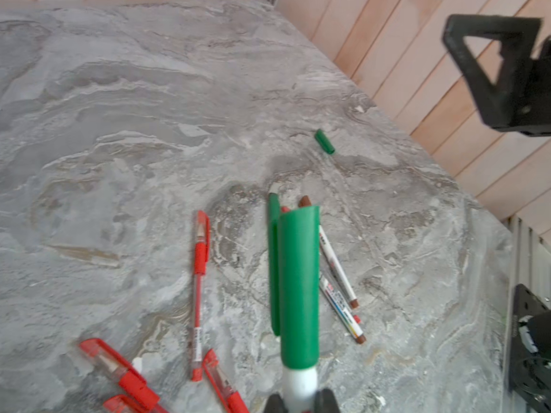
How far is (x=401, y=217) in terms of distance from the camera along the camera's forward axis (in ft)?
1.553

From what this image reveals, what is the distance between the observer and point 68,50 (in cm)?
38.4

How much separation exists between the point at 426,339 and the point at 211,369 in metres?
0.257

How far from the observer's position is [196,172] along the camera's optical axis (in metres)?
0.361

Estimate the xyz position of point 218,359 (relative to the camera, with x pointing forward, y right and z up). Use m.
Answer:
(0.260, -0.046, -0.117)

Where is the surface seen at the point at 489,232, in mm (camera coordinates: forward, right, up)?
(562, 398, -46)

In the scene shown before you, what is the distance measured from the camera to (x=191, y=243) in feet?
1.018

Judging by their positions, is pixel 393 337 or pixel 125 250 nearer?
pixel 125 250

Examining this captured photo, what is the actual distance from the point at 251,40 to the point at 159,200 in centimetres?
36.7

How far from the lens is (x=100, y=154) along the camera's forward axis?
32.6 centimetres

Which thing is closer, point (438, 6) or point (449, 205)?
point (449, 205)

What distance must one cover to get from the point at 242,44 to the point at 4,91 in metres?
0.335

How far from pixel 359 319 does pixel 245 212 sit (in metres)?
0.167

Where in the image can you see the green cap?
[297, 288]

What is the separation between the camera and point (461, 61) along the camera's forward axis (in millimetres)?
188

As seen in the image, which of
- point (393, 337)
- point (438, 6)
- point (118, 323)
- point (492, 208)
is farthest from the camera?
point (492, 208)

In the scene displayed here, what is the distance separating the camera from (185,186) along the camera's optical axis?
34.4 centimetres

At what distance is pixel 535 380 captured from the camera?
0.378m
